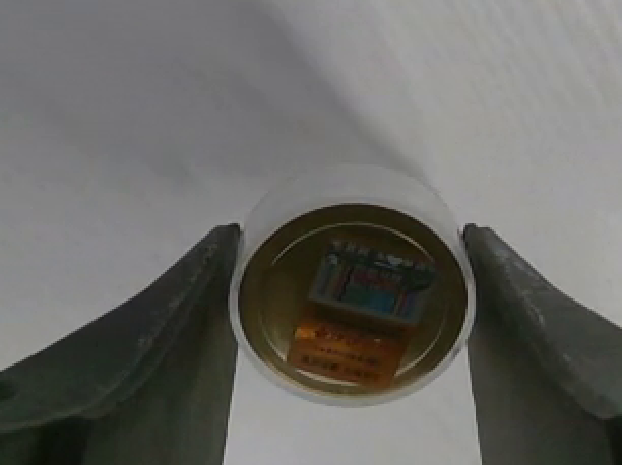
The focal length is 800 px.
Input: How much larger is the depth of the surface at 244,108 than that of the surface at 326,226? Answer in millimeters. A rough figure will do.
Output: The gap is 27 mm.
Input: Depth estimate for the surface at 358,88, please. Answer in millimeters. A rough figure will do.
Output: About 147 mm from the camera.
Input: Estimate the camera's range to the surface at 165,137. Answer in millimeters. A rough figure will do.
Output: 154 mm from the camera.
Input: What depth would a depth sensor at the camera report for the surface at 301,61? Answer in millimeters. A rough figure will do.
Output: That's 145 mm.
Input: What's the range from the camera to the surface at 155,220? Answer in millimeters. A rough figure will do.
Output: It's roughly 165 mm from the lens.
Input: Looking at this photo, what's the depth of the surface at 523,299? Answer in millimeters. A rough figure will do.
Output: 105 mm.
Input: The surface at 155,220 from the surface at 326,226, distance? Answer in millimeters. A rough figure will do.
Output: ~53 mm
